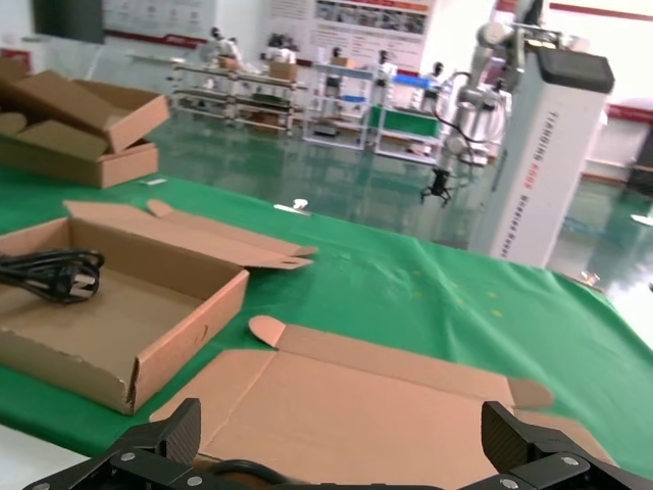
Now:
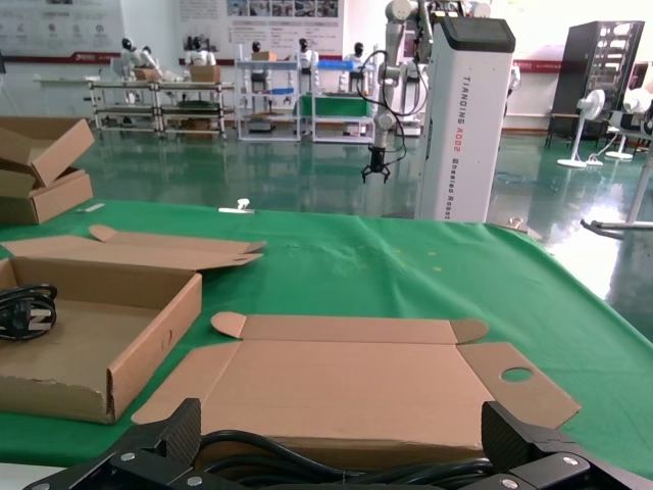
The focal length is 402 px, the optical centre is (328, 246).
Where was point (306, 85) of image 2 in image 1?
[378, 96]
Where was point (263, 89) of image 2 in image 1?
[335, 94]
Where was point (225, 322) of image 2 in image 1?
[263, 326]
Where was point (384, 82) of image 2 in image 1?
[461, 105]
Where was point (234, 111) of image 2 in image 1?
[303, 111]
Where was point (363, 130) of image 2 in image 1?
[427, 150]
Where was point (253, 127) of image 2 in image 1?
[319, 129]
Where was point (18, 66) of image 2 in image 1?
[116, 40]
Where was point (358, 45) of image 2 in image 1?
[438, 65]
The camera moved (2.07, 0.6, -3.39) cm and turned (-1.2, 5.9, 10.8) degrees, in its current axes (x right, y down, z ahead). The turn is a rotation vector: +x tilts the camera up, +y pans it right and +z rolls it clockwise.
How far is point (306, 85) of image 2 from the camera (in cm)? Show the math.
Match in image 1: (378, 96)
Lens distortion: small
Corrected for the turn = (378, 96) rotated by (1.2, -5.9, -10.8) degrees = (307, 84)
Parallax in x = 307 - 306 = 1 px, too small to triangulate
Depth: about 441.5 cm
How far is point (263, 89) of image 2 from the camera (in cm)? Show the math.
Match in image 1: (335, 94)
Lens distortion: small
Corrected for the turn = (335, 94) rotated by (1.2, -5.9, -10.8) degrees = (264, 89)
Parallax in x = 264 - 263 = 1 px, too small to triangulate
Depth: about 449.6 cm
